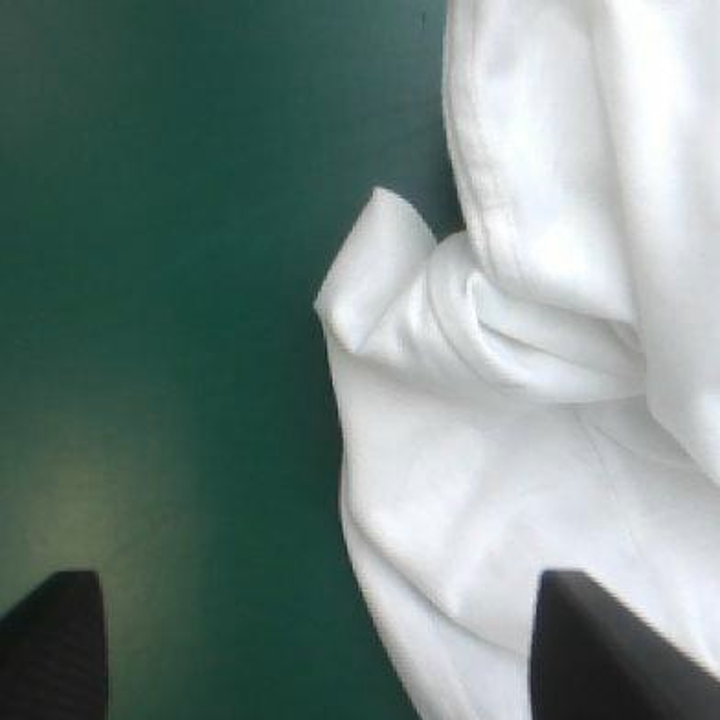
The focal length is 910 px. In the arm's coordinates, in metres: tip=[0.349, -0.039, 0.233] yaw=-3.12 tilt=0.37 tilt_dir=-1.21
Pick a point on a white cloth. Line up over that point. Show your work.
White cloth: pixel (704, 432)
Spot straight below the gripper: (384, 498)
Offset right in the picture ≈ 0.080 m
Offset up in the picture ≈ 0.018 m
Picture right, in the arm's axes = (cos(yaw), sin(yaw)) = (cos(-3.12), sin(-3.12)) = (-1.000, -0.022)
Picture up, in the arm's axes = (-sin(yaw), cos(yaw)) = (0.022, -1.000)
Move = offset right × picture right + offset up × picture up = 0.080 × (-1.000, -0.022) + 0.018 × (0.022, -1.000) = (-0.080, -0.020) m
Goal = tip + move = (0.349, -0.039) + (-0.080, -0.020) = (0.269, -0.059) m
Length of the move = √((-0.080)² + (-0.020)²) = 0.082 m
Lined up before moving (within 0.02 m)? 0.082 ≥ 0.02, so no
